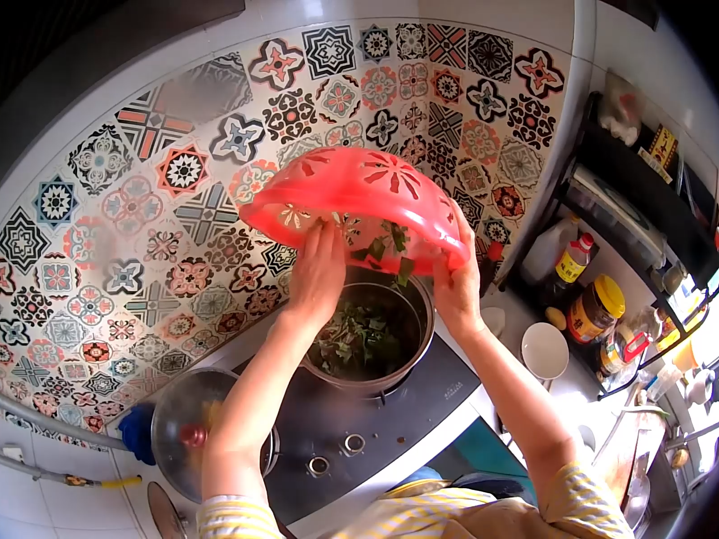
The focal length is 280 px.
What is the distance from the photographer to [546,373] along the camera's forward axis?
52.8cm

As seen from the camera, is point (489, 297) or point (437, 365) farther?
point (489, 297)

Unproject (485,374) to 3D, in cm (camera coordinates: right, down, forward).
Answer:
(15.0, 11.9, 28.5)

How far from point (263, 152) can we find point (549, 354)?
75.2 cm

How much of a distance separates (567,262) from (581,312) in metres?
0.15

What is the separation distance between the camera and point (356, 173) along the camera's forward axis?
21.4 cm

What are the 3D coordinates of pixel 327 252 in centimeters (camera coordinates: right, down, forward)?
(-4.2, -2.2, 35.8)

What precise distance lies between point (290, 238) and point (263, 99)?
0.785 feet

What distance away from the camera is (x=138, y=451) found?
0.46m

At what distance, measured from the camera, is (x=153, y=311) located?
0.46 m

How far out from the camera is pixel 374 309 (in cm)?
57.0

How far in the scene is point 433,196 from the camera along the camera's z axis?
0.24m

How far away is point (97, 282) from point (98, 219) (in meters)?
0.13

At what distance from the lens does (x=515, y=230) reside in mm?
571

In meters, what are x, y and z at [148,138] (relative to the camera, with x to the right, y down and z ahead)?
(-0.297, -0.198, 0.279)

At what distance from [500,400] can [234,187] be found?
1.692 feet

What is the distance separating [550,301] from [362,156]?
687 millimetres

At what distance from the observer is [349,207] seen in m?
0.20

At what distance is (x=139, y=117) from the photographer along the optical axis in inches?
9.81
